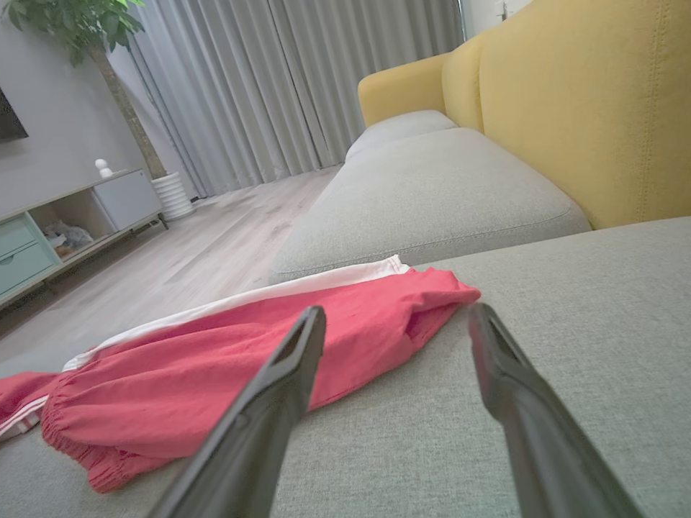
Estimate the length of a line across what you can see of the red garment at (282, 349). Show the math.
Actual span ~ 29.4 cm
Edges: (48, 443), (457, 279)
Span in the image = sqrt((457 - 48)**2 + (443 - 279)**2) = 441 px
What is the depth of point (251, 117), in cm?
333.9
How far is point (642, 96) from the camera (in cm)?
43.0
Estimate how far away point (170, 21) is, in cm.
296.1
